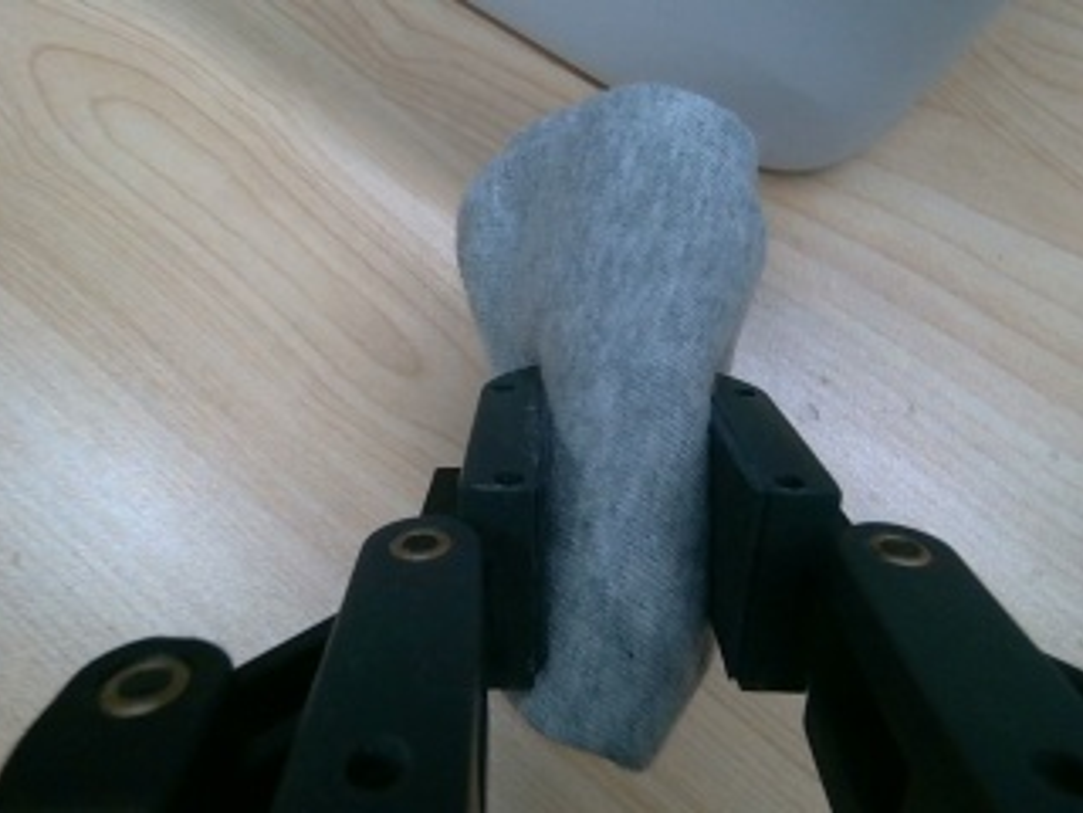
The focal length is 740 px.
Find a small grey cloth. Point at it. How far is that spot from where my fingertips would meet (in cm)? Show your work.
Where the fingertips would meet: pixel (614, 462), depth ≈ 11.2 cm
Small grey cloth: pixel (610, 218), depth ≈ 9.1 cm
Forward = object depth - fingertip depth = 9.1 - 11.2 = -2.1 cm
Right of the fingertips ≈ -0.2 cm
Down from the fingertips ≈ -3.2 cm
Distance = √(forward² + right² + down²) = √((-2.1)² + (-0.2)² + (-3.2)²) = 3.8 cm
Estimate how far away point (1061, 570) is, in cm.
15.5
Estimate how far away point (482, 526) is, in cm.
7.7
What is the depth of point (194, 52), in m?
0.177
